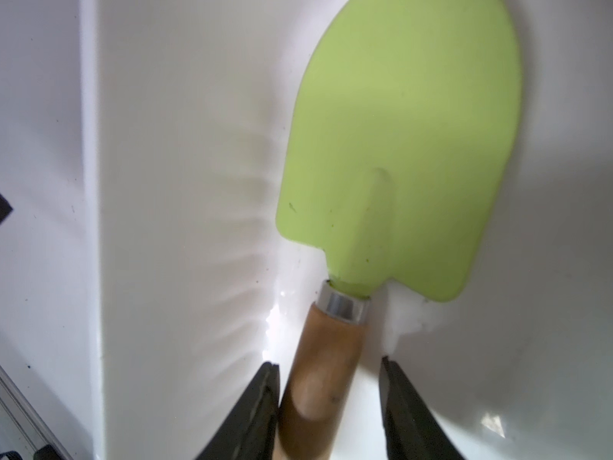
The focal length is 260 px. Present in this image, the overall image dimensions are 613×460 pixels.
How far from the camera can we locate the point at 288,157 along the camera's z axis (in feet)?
0.30

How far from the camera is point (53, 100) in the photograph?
0.630ft

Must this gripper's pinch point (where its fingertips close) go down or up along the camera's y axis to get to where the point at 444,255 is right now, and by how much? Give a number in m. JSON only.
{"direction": "up", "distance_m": 0.042}

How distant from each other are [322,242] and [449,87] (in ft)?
0.20

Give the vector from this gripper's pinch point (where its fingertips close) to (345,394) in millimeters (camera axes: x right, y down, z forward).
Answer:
(6, 3, -6)

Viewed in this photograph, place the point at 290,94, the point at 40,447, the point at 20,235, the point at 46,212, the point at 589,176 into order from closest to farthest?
the point at 589,176, the point at 290,94, the point at 46,212, the point at 20,235, the point at 40,447

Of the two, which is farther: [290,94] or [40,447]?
[40,447]

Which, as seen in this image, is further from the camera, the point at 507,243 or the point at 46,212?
the point at 46,212

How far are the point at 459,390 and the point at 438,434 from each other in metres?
0.04

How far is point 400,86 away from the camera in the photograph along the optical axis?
7.6cm

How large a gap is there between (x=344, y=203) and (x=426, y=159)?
0.03 metres

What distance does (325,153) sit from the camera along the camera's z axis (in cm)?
8.8

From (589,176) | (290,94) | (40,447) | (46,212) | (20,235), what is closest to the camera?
(589,176)

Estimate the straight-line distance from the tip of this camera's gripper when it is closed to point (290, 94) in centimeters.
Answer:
10.0

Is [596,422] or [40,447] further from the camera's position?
[40,447]

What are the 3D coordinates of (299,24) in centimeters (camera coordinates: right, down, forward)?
(-0.2, -7.0, 9.4)

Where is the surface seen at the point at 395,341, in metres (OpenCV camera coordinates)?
(0.035, 0.040, 0.097)

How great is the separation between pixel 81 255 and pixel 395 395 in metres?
0.23

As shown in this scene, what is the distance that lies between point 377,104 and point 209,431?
14.2 centimetres

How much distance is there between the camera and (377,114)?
8.0 centimetres

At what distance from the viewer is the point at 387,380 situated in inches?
3.34

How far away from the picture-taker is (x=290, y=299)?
116mm

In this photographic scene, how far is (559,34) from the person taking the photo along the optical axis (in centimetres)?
6.4

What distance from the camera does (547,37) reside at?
6.5cm

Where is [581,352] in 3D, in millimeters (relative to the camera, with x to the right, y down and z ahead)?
(84, 35, 72)

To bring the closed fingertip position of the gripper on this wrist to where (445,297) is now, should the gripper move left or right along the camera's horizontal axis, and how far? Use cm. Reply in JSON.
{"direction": "right", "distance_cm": 3.9}

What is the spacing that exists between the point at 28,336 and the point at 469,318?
371 mm
